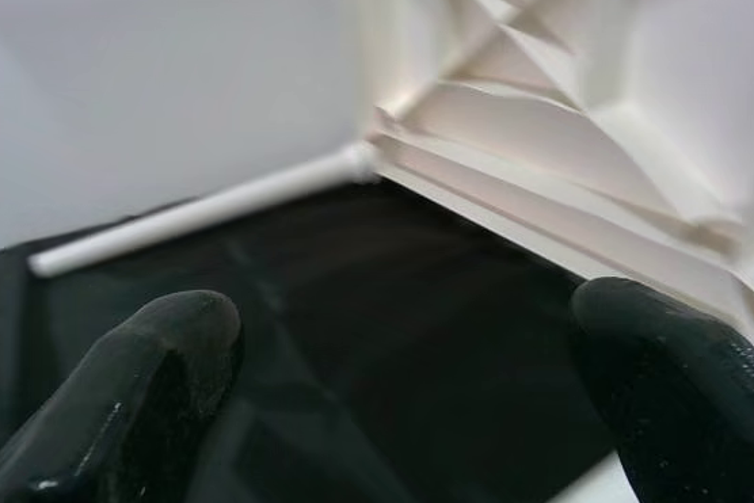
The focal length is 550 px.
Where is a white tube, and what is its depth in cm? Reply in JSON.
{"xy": [353, 164], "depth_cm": 65.9}
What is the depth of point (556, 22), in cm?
37.5
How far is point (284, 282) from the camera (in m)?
0.48
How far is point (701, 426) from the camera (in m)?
0.06
